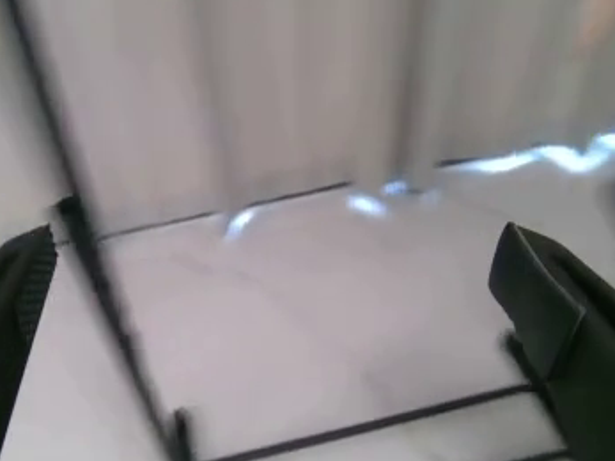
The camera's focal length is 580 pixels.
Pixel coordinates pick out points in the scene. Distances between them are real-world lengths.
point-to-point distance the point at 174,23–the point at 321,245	2 ft
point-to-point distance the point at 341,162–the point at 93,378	3 ft
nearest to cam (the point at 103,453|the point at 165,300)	The point at 103,453
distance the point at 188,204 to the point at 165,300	1 ft
